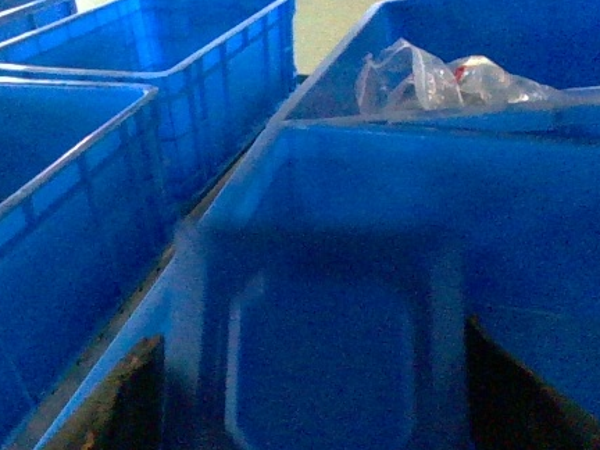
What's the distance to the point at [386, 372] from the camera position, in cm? 8.0 cm
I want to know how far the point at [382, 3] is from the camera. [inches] 33.4 in
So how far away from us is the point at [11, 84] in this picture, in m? 0.598 m
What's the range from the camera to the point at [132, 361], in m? 0.082 m
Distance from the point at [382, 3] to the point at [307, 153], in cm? 47.6 cm
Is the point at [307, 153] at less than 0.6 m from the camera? Yes
